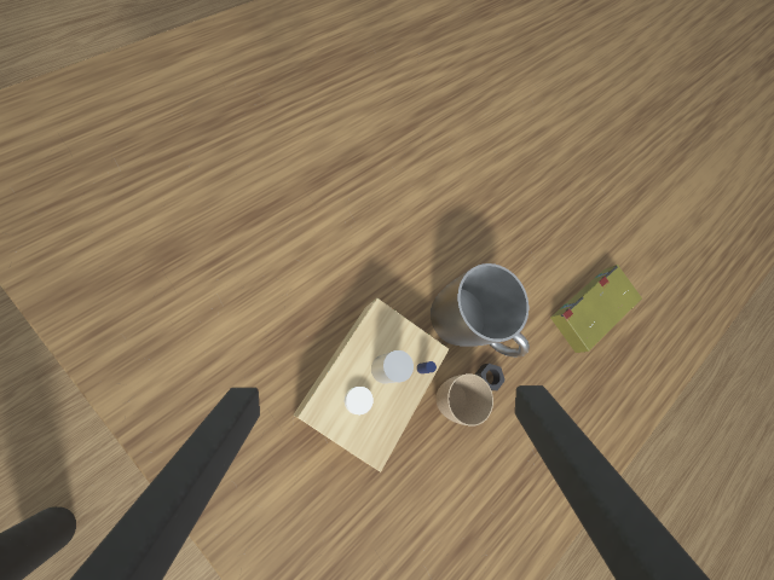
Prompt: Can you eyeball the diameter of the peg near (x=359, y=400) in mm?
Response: 23 mm

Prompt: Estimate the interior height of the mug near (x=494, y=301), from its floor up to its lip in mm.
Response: 72 mm

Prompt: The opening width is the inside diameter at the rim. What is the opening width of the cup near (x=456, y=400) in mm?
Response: 45 mm

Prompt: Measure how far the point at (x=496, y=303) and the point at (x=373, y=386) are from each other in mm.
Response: 166 mm

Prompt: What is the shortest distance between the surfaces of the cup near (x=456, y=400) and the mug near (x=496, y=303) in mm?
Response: 29 mm

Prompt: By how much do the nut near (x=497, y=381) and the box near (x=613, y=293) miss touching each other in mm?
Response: 99 mm

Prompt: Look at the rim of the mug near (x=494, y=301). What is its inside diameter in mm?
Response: 70 mm

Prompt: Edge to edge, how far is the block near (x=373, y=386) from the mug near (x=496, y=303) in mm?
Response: 17 mm

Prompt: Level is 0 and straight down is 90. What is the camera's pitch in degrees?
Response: 68°

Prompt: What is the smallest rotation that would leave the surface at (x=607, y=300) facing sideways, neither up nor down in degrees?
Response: 90°

